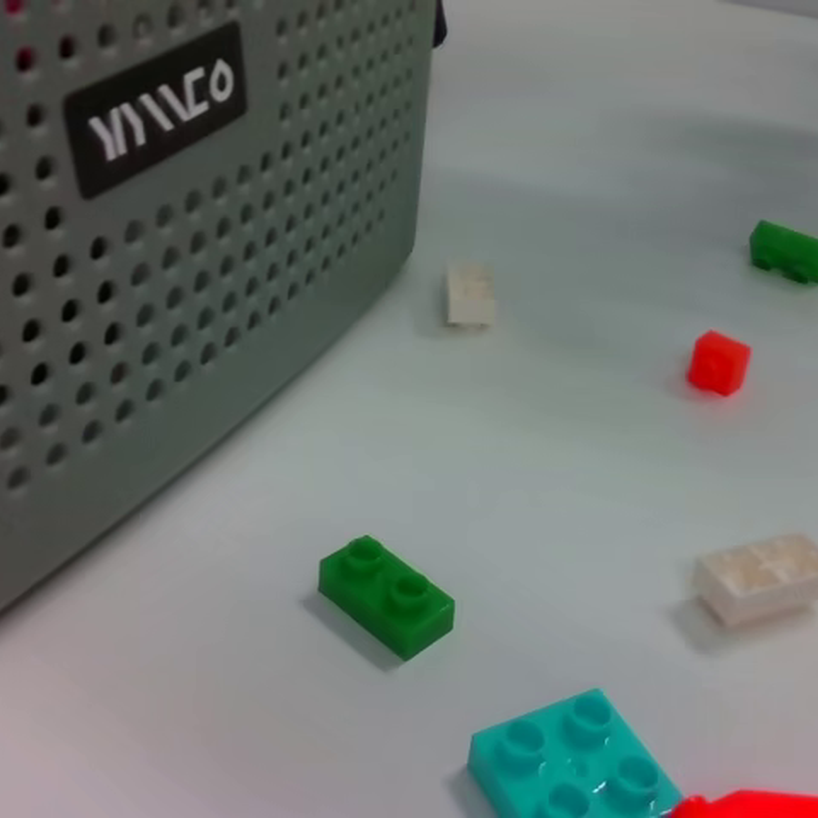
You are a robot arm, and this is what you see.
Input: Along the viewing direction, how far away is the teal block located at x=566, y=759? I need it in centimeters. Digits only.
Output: 21.0
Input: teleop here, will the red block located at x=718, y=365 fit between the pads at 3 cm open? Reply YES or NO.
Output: YES
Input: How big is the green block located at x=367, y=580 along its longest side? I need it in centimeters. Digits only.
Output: 3.3
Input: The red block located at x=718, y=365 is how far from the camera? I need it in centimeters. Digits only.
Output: 34.1
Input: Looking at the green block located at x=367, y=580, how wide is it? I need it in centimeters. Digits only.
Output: 1.8
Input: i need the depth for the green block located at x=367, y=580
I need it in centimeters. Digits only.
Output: 24.8
